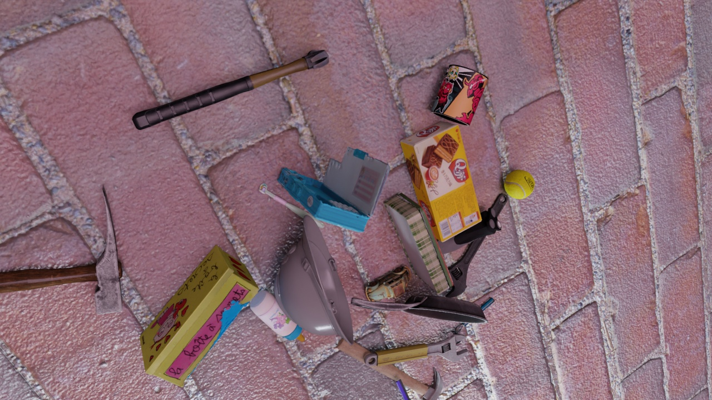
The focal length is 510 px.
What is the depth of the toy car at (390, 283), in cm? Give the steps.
Edge pixels: (367, 298), (411, 274)
Actual span across the line of sight ~ 10.7 cm
Apparent span = sqrt((411 - 367)**2 + (298 - 274)**2) = 50 px
Depth = focal length * actual span / apparent span = 510 * 10.7 / 50 = 109.1 cm
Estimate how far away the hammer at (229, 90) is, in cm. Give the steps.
Edge pixels: (134, 122), (328, 54)
Actual span across the line of sight ~ 33.7 cm
Apparent span = sqrt((328 - 134)**2 + (122 - 54)**2) = 206 px
Depth = focal length * actual span / apparent span = 510 * 33.7 / 206 = 83.4 cm
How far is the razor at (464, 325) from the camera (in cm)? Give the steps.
Edge pixels: (457, 334), (493, 298)
Actual span across the line of sight ~ 12.4 cm
Apparent span = sqrt((493 - 457)**2 + (334 - 298)**2) = 51 px
Depth = focal length * actual span / apparent span = 510 * 12.4 / 51 = 124.0 cm
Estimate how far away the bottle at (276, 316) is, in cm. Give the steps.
Edge pixels: (255, 294), (302, 341)
Actual span across the line of sight ~ 13.2 cm
Apparent span = sqrt((302 - 255)**2 + (341 - 294)**2) = 66 px
Depth = focal length * actual span / apparent span = 510 * 13.2 / 66 = 102.0 cm
